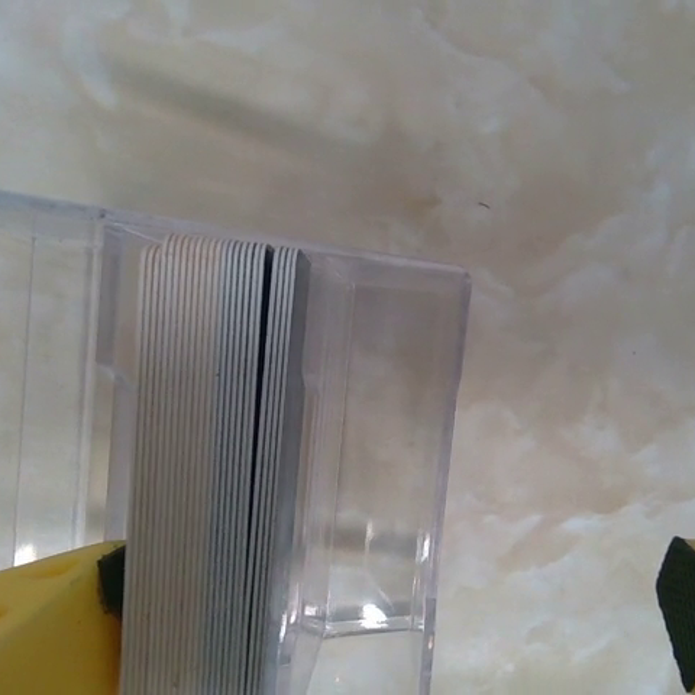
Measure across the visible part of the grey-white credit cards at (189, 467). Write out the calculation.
Physical size ≈ 2.1 cm
Opposite edges: (136, 464), (280, 473)
Size in the image = sqrt((280 - 136)^2 + (473 - 464)^2) = 144 px
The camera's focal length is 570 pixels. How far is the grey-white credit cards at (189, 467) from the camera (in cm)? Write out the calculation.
Distance from the camera = focal length * physical size / size in the image = 570 * 2.1 / 144 = 8.3 cm
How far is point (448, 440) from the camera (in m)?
0.171
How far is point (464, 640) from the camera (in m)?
0.179
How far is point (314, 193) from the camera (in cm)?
15.2
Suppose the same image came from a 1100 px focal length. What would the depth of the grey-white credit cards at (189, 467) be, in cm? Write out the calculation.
Distance from the camera = focal length * physical size / size in the image = 1100 * 2.1 / 144 = 16.0 cm
